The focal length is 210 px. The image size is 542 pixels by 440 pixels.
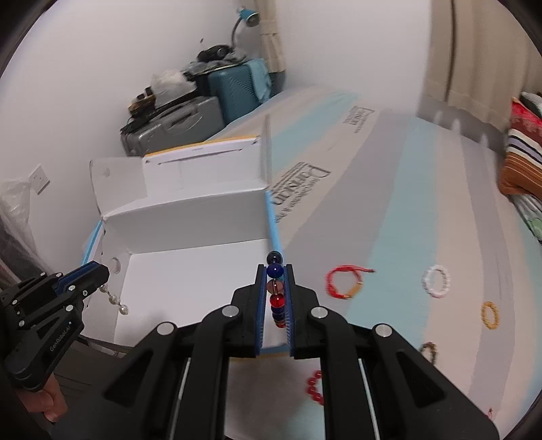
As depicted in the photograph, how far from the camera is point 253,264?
1.203ft

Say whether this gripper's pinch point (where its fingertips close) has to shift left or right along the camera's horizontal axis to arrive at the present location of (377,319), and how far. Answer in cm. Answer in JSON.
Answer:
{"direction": "right", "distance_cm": 15.9}

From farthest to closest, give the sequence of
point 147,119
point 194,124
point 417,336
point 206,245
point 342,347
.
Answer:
point 194,124 > point 147,119 > point 206,245 > point 417,336 > point 342,347

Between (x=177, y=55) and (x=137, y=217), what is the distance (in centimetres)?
98.3

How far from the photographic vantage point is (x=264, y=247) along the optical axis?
1.280ft

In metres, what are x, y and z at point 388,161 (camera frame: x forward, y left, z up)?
(0.588, -0.359, 0.191)

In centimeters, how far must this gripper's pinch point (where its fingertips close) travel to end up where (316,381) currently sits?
21.8

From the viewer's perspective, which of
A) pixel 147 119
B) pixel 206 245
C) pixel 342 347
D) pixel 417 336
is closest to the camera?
pixel 342 347

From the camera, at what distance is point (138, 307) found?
0.30 meters

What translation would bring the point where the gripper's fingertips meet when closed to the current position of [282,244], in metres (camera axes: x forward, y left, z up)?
(0.264, -0.010, -0.008)

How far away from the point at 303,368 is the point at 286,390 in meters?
0.04

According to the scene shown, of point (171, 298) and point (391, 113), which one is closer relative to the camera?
point (171, 298)

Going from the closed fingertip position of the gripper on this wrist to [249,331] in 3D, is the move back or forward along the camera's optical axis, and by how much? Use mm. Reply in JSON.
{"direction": "back", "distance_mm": 61}

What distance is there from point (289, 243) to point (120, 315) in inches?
14.67

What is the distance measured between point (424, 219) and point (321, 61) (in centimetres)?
101.9

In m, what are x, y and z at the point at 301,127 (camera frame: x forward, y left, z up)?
(0.758, -0.096, 0.366)

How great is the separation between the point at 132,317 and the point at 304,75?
1339mm

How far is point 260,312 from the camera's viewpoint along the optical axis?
0.259ft

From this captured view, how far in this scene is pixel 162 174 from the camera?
508 millimetres

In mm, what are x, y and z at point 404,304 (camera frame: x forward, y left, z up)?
(285, -216, -141)

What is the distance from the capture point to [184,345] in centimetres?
6.1

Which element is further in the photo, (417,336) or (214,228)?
(214,228)

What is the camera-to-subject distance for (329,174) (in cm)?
55.1

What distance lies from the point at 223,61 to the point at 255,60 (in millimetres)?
190

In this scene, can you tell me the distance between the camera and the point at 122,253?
1.169 ft

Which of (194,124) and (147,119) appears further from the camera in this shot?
(194,124)

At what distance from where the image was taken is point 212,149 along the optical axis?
1.663 feet
